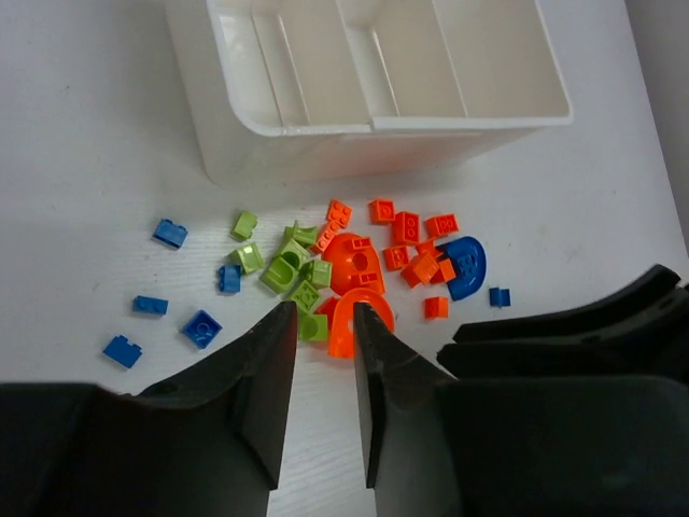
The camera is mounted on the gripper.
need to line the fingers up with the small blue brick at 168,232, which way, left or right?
left
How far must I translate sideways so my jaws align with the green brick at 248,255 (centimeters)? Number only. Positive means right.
-5.1
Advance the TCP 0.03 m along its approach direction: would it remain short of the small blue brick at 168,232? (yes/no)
yes
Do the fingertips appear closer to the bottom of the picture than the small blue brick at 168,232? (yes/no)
yes
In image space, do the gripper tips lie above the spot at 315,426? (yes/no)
yes
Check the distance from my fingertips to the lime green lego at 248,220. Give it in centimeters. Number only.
12.9
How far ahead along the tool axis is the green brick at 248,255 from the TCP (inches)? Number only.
3.0
